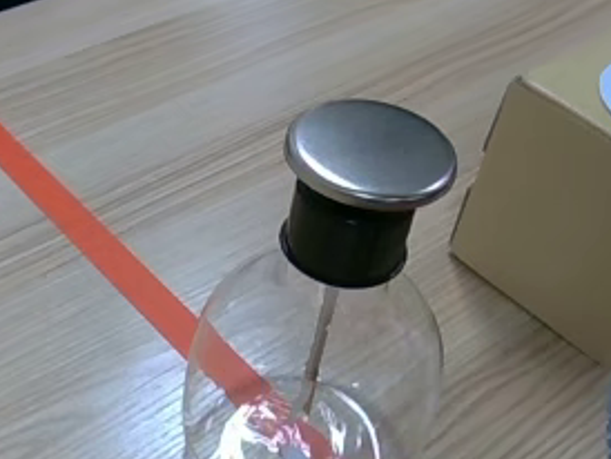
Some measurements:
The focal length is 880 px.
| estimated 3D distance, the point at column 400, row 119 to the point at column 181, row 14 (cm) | 37.0 |
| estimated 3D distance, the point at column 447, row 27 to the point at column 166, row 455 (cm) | 38.9 |
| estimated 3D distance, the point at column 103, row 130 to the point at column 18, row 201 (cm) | 7.4 |
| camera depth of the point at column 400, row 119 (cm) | 26.8 |
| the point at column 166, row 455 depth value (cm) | 34.6 |
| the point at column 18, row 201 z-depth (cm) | 45.0 |
